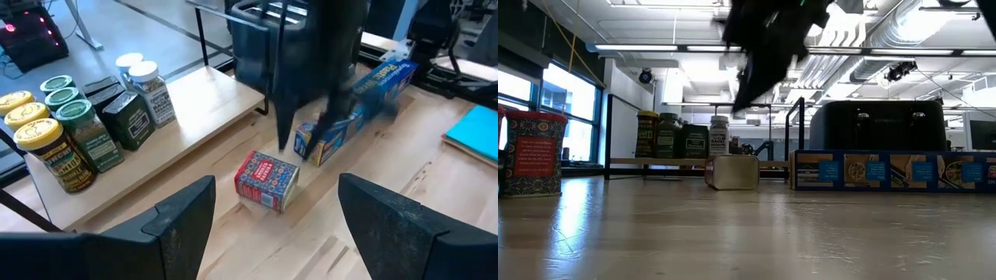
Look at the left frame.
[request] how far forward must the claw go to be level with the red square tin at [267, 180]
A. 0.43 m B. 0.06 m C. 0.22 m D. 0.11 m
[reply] C
